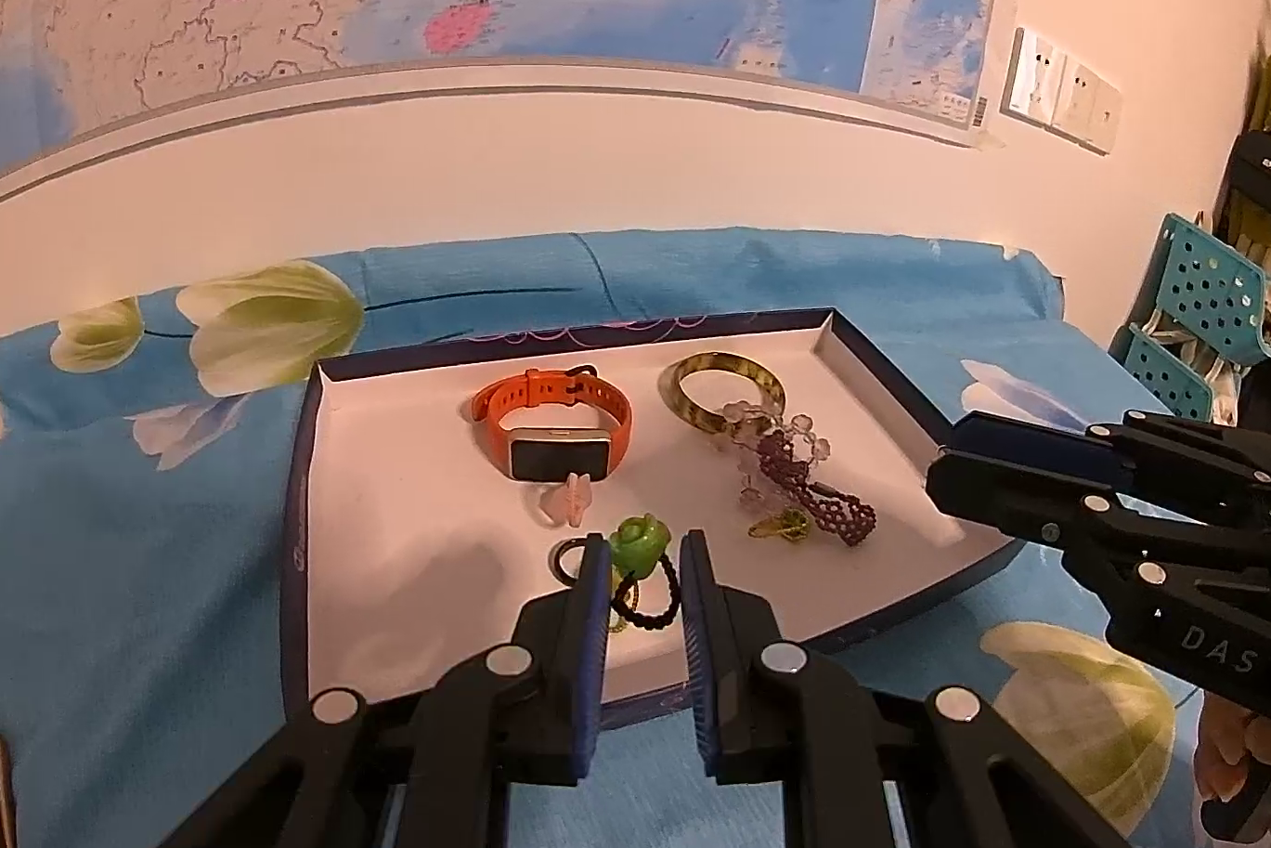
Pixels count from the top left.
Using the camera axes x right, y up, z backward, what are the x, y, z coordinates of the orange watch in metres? -0.041, -0.022, -0.234
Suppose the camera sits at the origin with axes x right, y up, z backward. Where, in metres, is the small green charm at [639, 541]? 0.000, -0.031, -0.128
